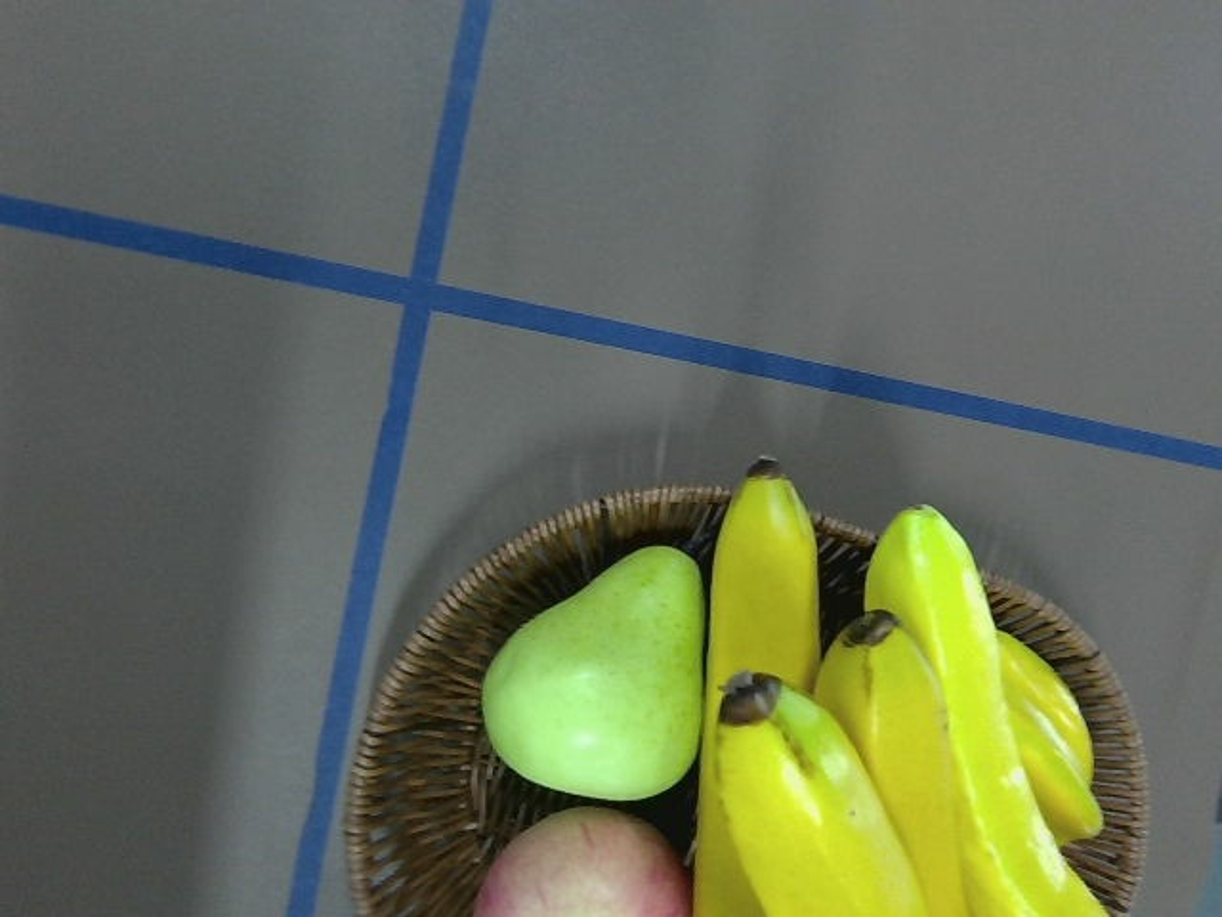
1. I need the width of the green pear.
0.072 m
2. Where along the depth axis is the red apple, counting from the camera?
0.292 m
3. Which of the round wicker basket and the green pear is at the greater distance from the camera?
the round wicker basket
